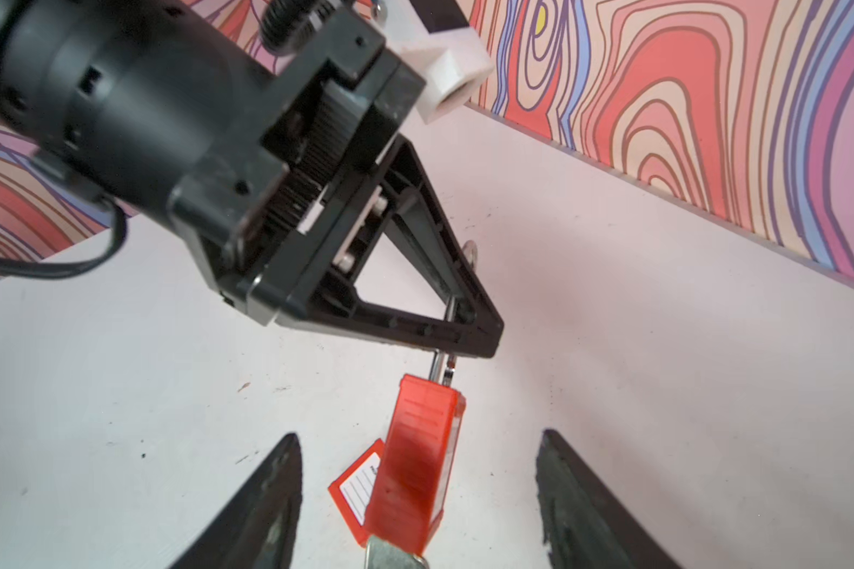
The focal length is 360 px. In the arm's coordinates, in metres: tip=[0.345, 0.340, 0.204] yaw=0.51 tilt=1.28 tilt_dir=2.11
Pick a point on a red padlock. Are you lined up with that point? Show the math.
Red padlock: pixel (422, 470)
Spot straight below the gripper: (416, 482)
Error right in the picture ≈ 0.001 m
Error up in the picture ≈ 0.003 m
Picture right, in the arm's axes = (cos(yaw), sin(yaw)) = (cos(0.51), sin(0.51)) = (0.873, 0.488)
Picture up, in the arm's axes = (-sin(yaw), cos(yaw)) = (-0.488, 0.873)
Move = error right × picture right + error up × picture up = 0.001 × (0.873, 0.488) + 0.003 × (-0.488, 0.873) = (-0.001, 0.003) m
Target = tip + move = (0.345, 0.340) + (-0.001, 0.003) = (0.344, 0.343) m
Length of the move = √((-0.001)² + 0.003²) = 0.003 m
Lined up (within 0.02 m)? 0.003 < 0.02, so yes
